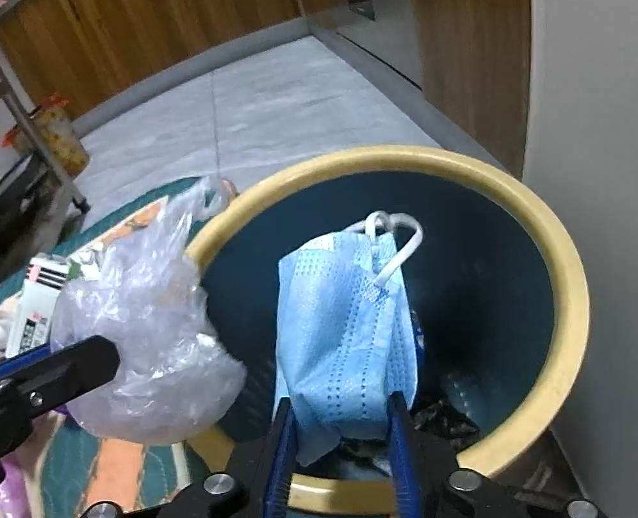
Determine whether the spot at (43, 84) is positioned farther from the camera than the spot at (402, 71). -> yes
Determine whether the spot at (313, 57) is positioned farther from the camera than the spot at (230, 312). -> yes
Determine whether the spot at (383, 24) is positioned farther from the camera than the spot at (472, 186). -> yes
